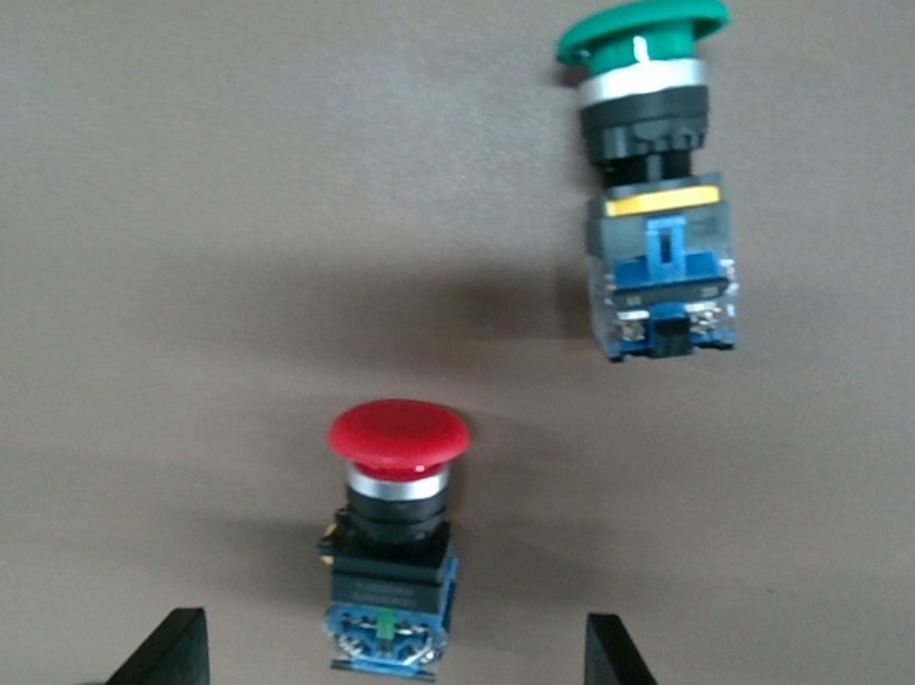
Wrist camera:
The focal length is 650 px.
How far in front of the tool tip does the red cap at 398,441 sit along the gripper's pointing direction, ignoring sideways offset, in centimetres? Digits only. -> 1.3
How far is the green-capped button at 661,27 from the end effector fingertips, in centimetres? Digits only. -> 15.3
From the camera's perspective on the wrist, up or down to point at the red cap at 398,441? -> up
